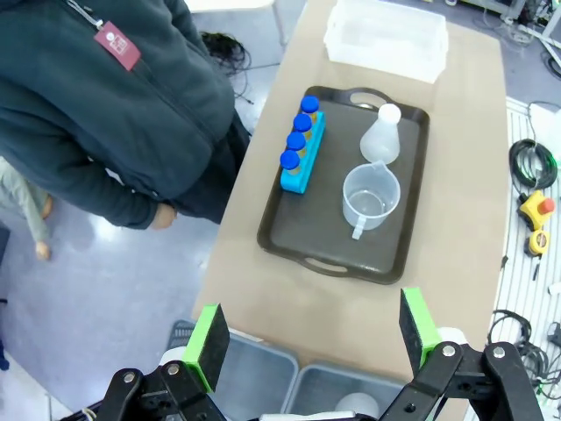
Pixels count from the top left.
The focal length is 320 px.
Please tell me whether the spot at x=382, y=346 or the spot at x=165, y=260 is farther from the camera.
The spot at x=165, y=260

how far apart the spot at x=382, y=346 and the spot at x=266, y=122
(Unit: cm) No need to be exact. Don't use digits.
Fifty-four centimetres

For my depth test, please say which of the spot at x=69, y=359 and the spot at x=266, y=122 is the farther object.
The spot at x=69, y=359

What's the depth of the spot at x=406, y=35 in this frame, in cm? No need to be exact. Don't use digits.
Seventy-three centimetres

